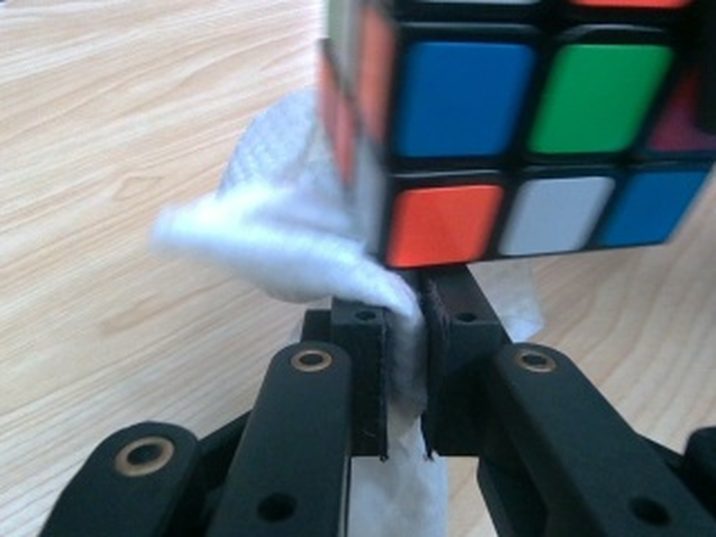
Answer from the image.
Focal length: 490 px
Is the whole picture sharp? No, parts are blurred
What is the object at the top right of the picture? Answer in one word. Cube
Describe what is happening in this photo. A black two-fingered gripper is pinching a crumpled piece of thin white material above a light wood-grain surface. A puzzle cube with coloured squares on a black body is close to the camera, just beyond the gripper's fingertips.
What distance is the crumpled white wipe at (289, 224) from the camera at? Roughly is fine. Don't use digits. Nine centimetres.
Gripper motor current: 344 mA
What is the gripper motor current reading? 344 mA
